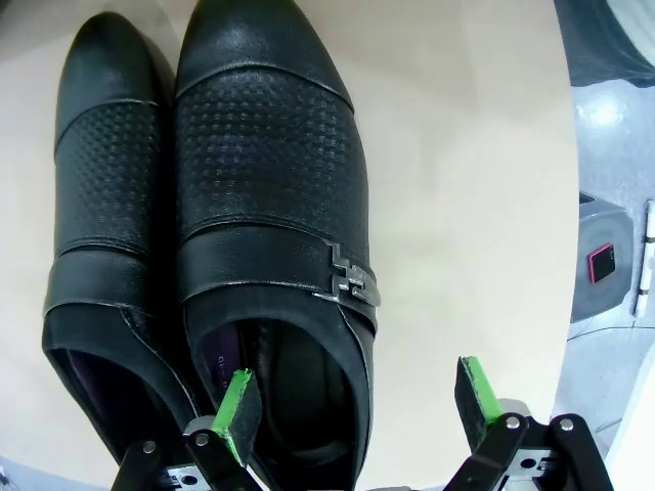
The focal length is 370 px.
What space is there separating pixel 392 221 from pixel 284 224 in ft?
0.307

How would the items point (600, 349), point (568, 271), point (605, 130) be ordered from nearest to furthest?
1. point (568, 271)
2. point (605, 130)
3. point (600, 349)

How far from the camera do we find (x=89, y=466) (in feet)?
0.857

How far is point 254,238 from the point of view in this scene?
0.125 metres

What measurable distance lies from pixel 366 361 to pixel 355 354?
11 mm

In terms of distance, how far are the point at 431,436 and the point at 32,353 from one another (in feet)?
1.081

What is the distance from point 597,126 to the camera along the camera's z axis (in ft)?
3.317

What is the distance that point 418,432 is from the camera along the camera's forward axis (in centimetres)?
24.5

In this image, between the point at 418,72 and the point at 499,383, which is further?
the point at 499,383

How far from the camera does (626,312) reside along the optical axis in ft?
3.854

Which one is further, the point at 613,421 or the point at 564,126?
the point at 613,421

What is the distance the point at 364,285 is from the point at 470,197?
102mm

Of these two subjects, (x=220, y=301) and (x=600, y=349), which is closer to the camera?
(x=220, y=301)

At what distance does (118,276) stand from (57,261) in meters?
0.034

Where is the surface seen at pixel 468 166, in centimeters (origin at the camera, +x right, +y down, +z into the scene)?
(8.2, -5.2, 20.1)

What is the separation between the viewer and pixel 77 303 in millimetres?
118

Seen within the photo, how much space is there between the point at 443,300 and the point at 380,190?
0.078m

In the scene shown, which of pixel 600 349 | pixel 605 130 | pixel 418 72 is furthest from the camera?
pixel 600 349

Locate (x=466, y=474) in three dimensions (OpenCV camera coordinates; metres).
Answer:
(0.031, 0.049, 0.069)

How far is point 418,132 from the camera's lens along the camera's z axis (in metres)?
0.196

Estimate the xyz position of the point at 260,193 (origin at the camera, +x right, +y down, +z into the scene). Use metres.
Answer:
(-0.025, -0.023, 0.135)

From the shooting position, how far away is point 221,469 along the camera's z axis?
8.3 cm

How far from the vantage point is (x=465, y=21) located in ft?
0.589
